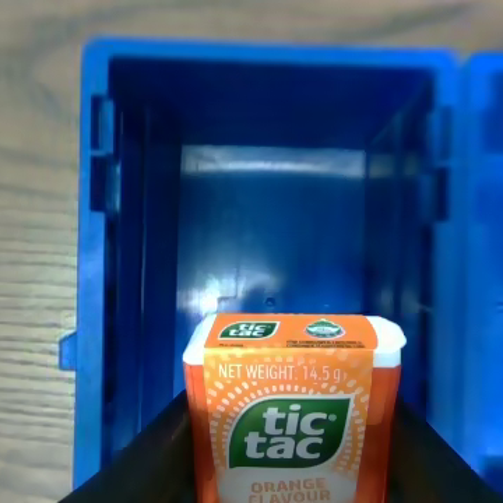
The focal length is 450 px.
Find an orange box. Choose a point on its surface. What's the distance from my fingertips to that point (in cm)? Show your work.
Where the fingertips would meet: at (284, 419), depth ≈ 9.7 cm
Orange box: at (294, 375), depth ≈ 7.1 cm
Forward = object depth − fingertip depth = 7.1 − 9.7 = -2.6 cm
Right of the fingertips ≈ 0.2 cm
Down from the fingertips ≈ -1.7 cm
Straight-line distance = √(forward² + right² + down²) = √((-2.6)² + 0.2² + (-1.7)²) = 3.1 cm
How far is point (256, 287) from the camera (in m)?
0.197
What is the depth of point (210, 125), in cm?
17.3
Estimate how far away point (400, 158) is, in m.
0.158
